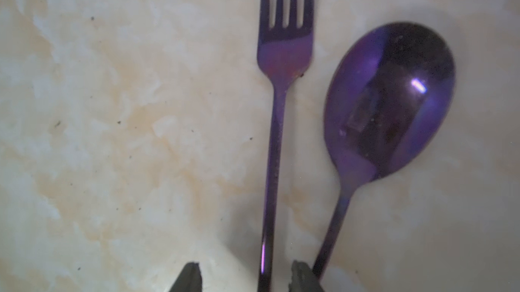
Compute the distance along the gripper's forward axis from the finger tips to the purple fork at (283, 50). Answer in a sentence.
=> The purple fork at (283, 50) is 45 millimetres ahead.
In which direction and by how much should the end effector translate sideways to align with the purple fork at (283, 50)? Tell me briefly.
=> For the purple fork at (283, 50): 9 millimetres to the right.
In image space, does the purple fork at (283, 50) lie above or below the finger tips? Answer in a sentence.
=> The purple fork at (283, 50) appears above the finger tips in the image.
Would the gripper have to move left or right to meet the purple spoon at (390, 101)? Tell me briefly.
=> From what I can see, right.
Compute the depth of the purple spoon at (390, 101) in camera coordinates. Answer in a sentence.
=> It's 87 millimetres away.
